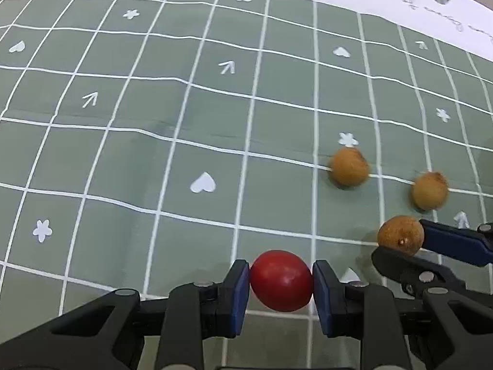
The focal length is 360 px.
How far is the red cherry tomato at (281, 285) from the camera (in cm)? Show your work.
Real size ≈ 2.5 cm
Endpoints: (281, 250), (281, 312)
Apparent size = 312 − 250 = 62 px
Distance from the camera = focal length × real size ÷ apparent size = 360 × 2.5 ÷ 62 = 14.5 cm
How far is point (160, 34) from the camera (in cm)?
26.6
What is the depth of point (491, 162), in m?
0.287
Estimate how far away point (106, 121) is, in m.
0.219
